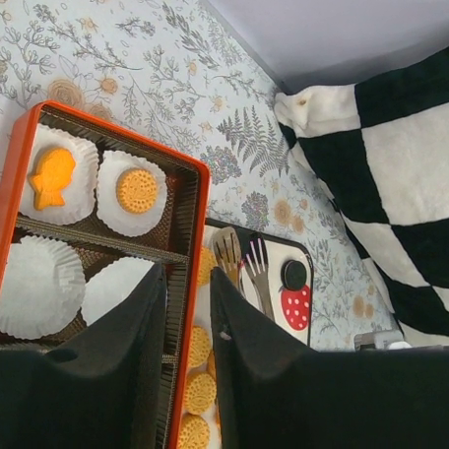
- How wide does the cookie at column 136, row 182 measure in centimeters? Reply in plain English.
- 4.7 centimetres wide.
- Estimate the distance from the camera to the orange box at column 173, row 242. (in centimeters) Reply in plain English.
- It's roughly 48.1 centimetres from the lens.
